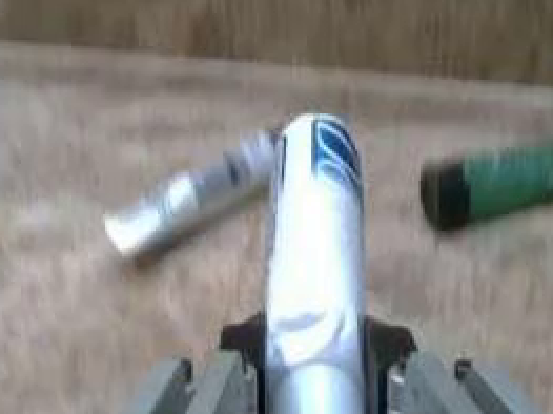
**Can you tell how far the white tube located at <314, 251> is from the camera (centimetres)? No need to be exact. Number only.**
23

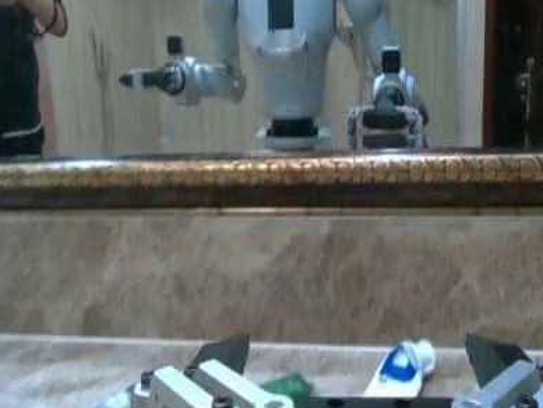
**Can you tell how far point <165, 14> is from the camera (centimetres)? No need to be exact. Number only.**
296

